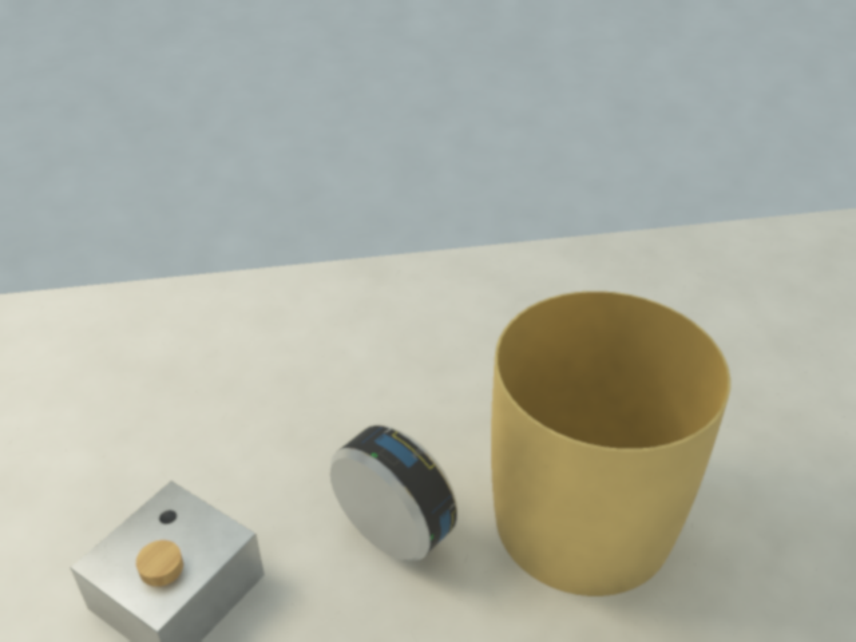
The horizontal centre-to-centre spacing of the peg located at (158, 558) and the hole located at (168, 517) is 4 centimetres.
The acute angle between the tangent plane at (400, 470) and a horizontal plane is 20 deg.
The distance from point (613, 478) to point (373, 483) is 15 centimetres.
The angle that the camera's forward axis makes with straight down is 49 deg.
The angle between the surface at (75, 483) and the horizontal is 0 deg.
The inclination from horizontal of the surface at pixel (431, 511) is 64 deg.
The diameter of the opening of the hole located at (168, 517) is 1 centimetre.
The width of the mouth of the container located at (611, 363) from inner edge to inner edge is 13 centimetres.
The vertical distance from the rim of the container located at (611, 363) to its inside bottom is 14 centimetres.
